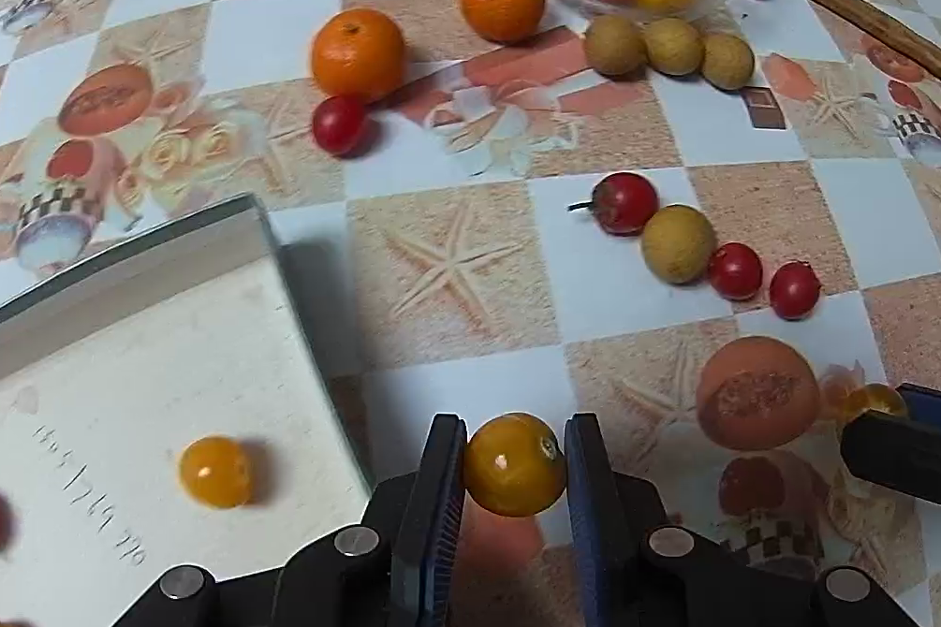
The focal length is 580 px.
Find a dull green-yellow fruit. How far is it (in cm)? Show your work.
Position in the image: (679, 240)
Edges: (662, 279), (691, 208)
Apparent span = √((691 - 662)² + (279 - 208)²) = 77 px
Actual span ≈ 2.6 cm
Distance from the camera = focal length × actual span / apparent span = 580 × 2.6 / 77 = 19.6 cm
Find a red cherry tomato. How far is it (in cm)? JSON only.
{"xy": [341, 123], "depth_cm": 19.4}
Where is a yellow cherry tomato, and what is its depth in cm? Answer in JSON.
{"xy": [512, 460], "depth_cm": 10.7}
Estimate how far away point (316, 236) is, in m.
0.19
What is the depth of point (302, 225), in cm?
19.4
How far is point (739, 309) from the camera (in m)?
0.20
